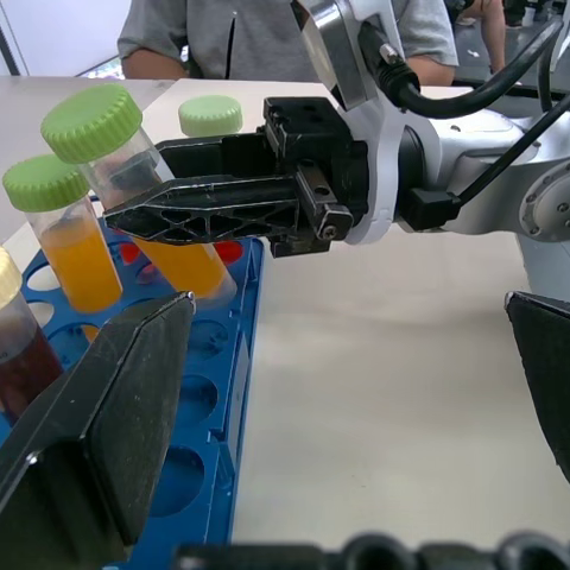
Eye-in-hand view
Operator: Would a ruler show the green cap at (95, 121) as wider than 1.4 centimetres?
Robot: Yes
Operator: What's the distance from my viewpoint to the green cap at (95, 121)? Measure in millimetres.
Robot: It's about 164 millimetres away.
